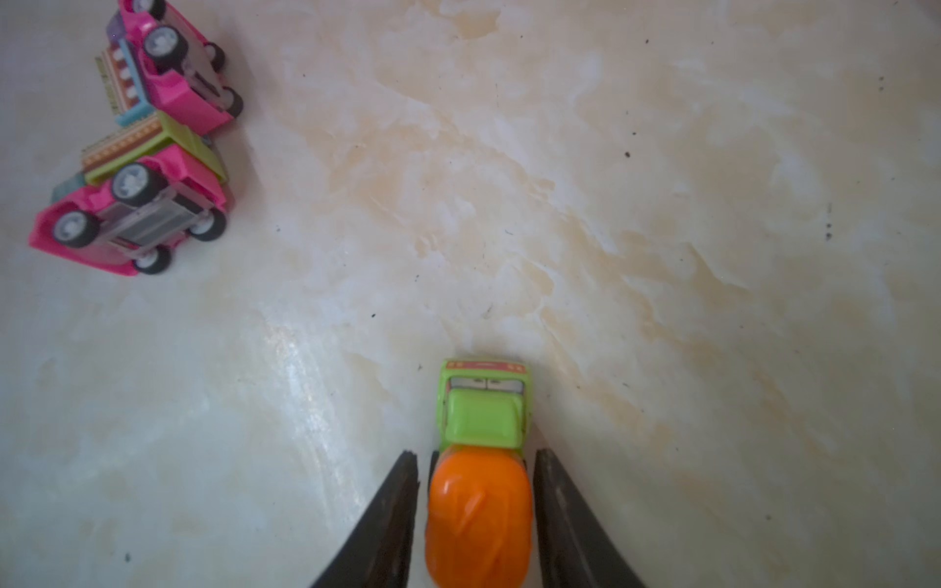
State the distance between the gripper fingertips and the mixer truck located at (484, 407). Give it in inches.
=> 0.8 inches.
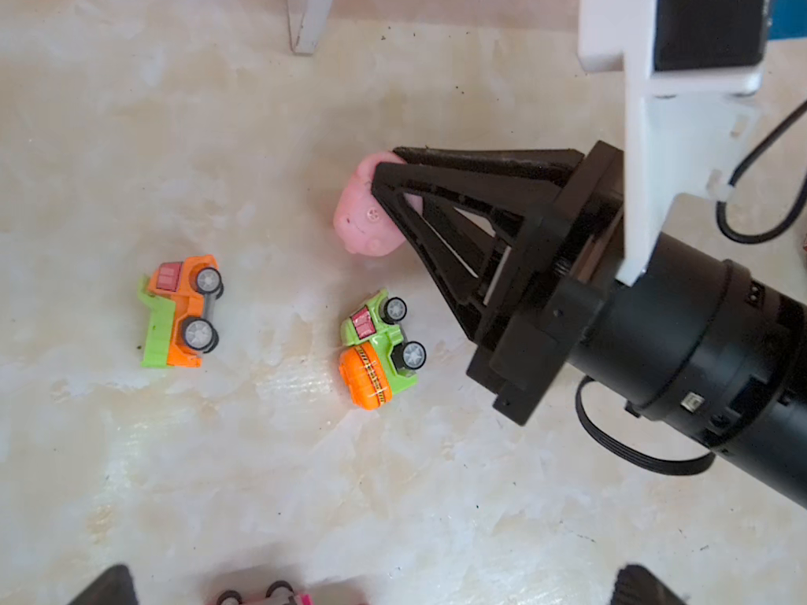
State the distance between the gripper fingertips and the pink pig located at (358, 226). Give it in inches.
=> 6.8 inches.
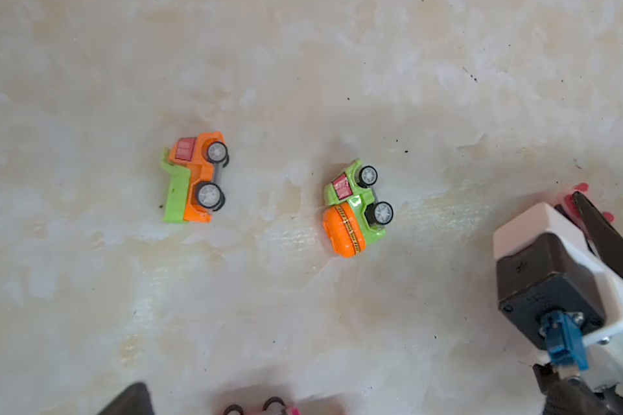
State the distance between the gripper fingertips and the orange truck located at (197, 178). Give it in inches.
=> 6.5 inches.
